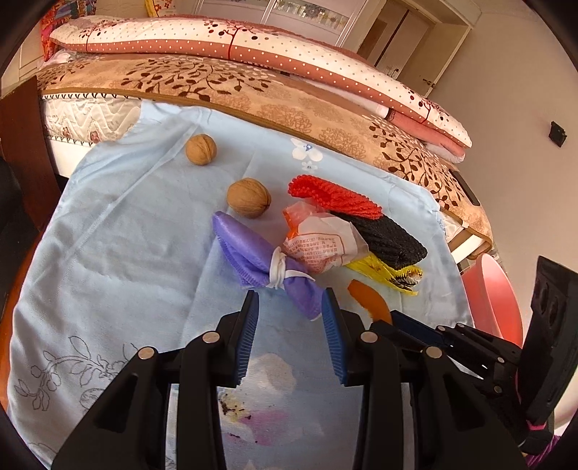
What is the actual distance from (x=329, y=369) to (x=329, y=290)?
7.6cm

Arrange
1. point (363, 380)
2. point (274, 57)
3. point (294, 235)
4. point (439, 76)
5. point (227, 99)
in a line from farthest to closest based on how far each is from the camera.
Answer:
point (439, 76) → point (274, 57) → point (227, 99) → point (294, 235) → point (363, 380)

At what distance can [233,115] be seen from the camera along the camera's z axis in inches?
14.05

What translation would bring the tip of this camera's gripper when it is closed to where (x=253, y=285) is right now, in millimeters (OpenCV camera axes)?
(-26, -1, 26)

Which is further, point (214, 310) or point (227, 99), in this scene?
point (227, 99)

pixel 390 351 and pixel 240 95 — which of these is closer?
pixel 390 351

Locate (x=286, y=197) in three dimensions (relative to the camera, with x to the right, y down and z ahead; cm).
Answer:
(-0.4, -4.4, 23.6)

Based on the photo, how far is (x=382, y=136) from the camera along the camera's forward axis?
463 mm

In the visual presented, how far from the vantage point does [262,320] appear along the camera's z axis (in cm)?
15.1

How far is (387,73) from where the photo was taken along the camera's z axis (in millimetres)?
2480

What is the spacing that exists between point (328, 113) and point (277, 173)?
27.8 cm

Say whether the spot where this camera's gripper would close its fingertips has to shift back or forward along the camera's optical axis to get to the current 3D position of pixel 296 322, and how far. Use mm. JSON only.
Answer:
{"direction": "forward", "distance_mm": 28}

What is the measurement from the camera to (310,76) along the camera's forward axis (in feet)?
1.623

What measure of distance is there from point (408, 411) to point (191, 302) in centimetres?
20.8

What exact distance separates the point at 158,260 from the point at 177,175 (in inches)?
3.73

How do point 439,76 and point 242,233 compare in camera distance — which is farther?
point 439,76

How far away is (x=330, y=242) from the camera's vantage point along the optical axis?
163 mm

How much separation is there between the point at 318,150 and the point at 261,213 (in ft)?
0.503

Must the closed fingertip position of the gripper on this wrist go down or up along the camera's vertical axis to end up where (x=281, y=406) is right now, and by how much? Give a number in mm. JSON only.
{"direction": "down", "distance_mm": 76}

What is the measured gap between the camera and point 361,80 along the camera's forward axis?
475 millimetres

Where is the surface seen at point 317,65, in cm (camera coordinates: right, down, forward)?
(7.5, -45.8, 45.8)

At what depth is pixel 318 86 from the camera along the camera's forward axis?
524mm

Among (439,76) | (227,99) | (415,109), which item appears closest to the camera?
(227,99)

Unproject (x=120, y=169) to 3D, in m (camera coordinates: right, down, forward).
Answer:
(-0.166, -0.068, 0.165)

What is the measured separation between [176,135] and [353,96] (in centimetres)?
54.0

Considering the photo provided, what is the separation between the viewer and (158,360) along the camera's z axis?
63mm

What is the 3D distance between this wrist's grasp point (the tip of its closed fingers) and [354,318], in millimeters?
48
